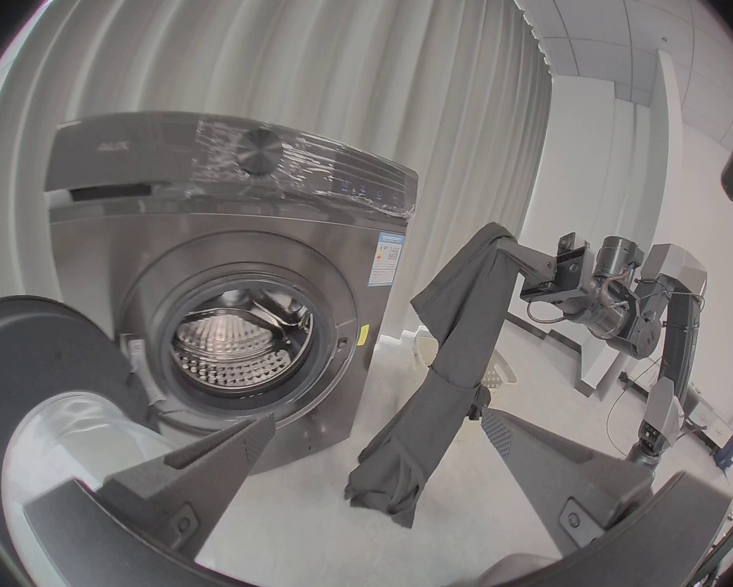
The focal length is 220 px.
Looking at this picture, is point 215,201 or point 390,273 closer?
point 215,201

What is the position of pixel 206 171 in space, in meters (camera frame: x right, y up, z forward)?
(-0.188, 0.144, 0.208)

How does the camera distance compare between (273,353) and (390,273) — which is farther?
(273,353)

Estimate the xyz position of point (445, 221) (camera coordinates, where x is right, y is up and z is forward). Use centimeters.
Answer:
(45.1, 42.0, 120.7)

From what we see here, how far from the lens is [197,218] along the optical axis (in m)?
0.23

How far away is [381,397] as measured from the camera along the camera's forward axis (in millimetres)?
934

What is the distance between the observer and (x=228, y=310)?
579 millimetres

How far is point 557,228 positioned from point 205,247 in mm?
2742

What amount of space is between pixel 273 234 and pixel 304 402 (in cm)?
39.7

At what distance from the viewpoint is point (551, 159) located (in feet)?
5.51

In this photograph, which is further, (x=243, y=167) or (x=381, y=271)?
(x=381, y=271)

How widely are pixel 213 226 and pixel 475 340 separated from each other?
347 millimetres

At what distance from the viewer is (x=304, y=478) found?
1.758 feet

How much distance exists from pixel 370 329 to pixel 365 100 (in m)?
0.82

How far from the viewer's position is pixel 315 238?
1.107 ft

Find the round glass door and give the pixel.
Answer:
[41, 377]

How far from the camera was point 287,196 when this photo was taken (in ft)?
0.92

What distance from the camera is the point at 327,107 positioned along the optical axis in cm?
62.1
